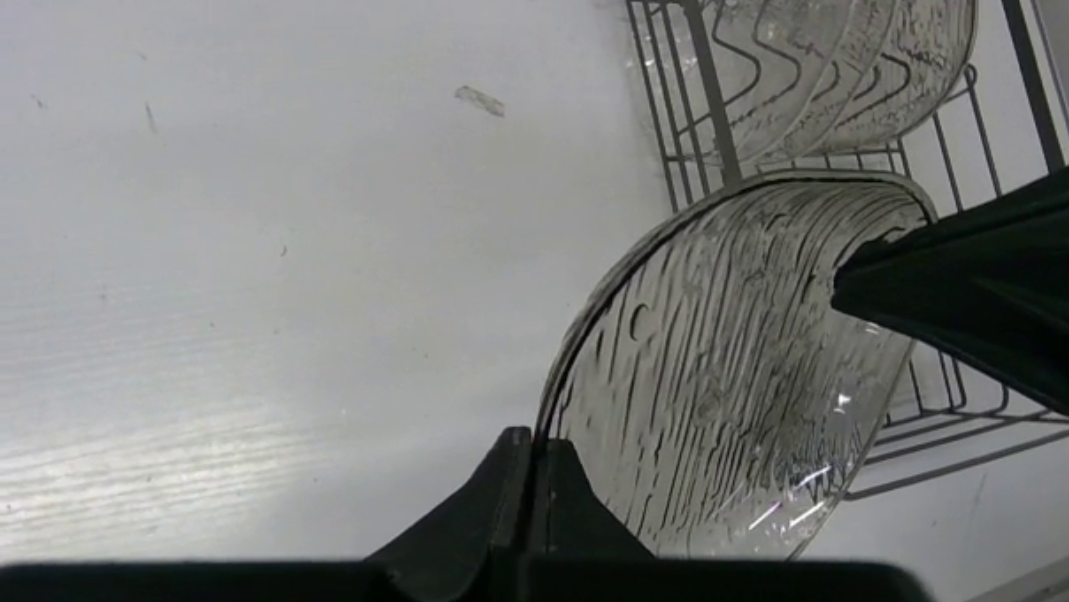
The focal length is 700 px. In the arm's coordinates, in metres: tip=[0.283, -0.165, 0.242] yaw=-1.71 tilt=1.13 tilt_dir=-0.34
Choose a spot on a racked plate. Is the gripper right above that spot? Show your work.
Racked plate: at (717, 399)
Going straight down, the gripper lands at: (381, 487)
Gap right in the image ≈ 0.061 m
Gap up in the image ≈ 0.019 m
Image right, in the arm's axes = (cos(yaw), sin(yaw)) = (cos(-1.71), sin(-1.71)) = (-0.139, -0.990)
Image up, in the arm's axes = (-sin(yaw), cos(yaw)) = (0.990, -0.139)
Move = gap right * image right + gap up * image up = 0.061 * (-0.139, -0.990) + 0.019 * (0.990, -0.139) = (0.010, -0.063) m
New position = tip + move = (0.283, -0.165) + (0.010, -0.063) = (0.293, -0.228) m
Length of the move = sqrt(0.010^2 + (-0.063)^2) = 0.064 m
Lined up (within 0.02 m)? 0.064 >= 0.02, so no
